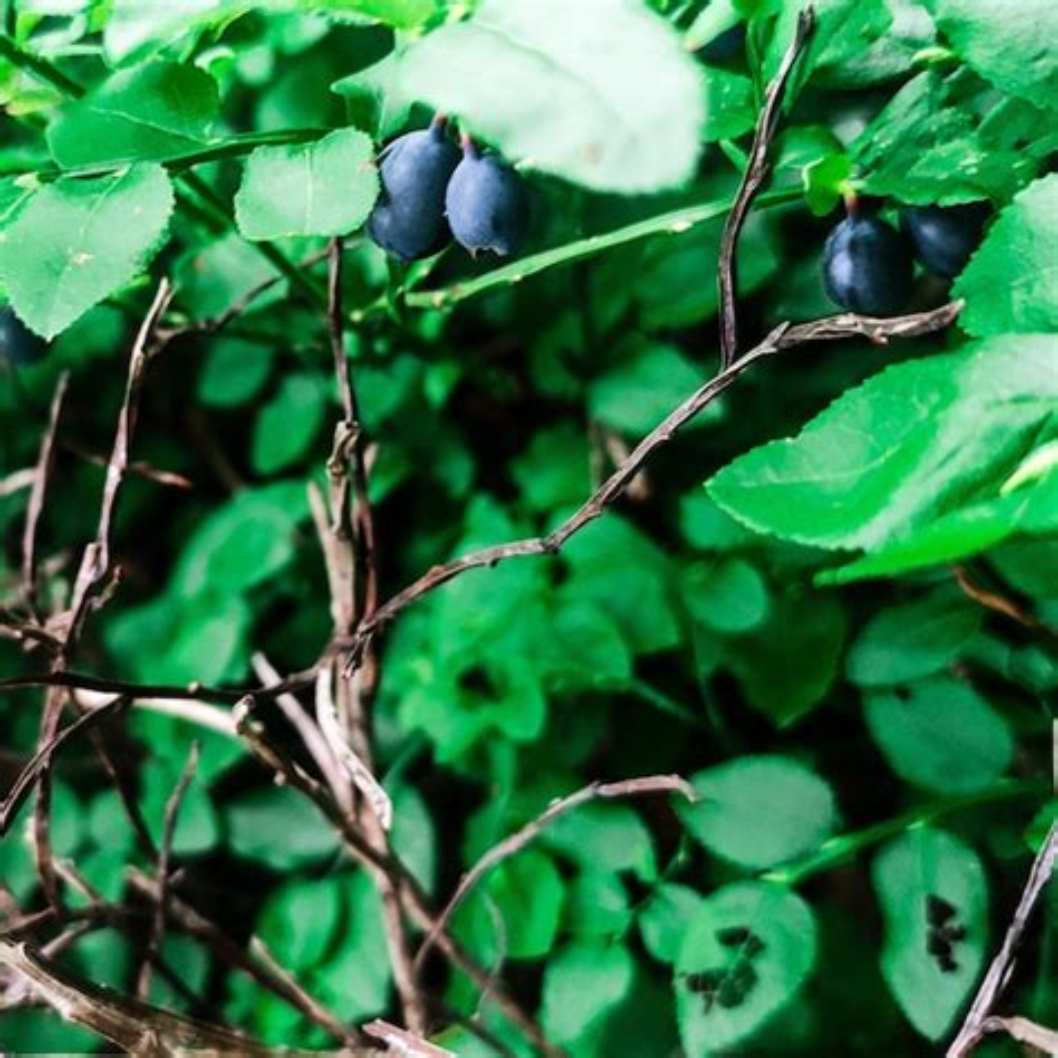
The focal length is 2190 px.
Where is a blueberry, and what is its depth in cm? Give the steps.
Position in the image: (414, 195)
Endpoints: (400, 257), (436, 119)
Span in the image = sqrt((436 - 400)**2 + (257 - 119)**2) = 143 px
Real span ~ 1.1 cm
Distance = focal length * real span / span in the image = 2190 * 1.1 / 143 = 16.8 cm
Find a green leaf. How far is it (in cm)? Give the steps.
Position in the image: (925, 918)
Endpoints: (929, 831), (936, 1039)
Span in the image = sqrt((936 - 929)**2 + (1039 - 831)**2) = 208 px
Real span ~ 1.7 cm
Distance = focal length * real span / span in the image = 2190 * 1.7 / 208 = 17.9 cm
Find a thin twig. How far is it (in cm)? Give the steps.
Position in the image: (648, 449)
Endpoints: (344, 646), (960, 302)
Span in the image = sqrt((960 - 344)**2 + (646 - 302)**2) = 706 px
Real span ~ 5.0 cm
Distance = focal length * real span / span in the image = 2190 * 5.0 / 706 = 15.5 cm
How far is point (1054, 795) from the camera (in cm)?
18.3
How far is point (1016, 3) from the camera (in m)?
0.155
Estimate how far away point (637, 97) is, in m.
0.141
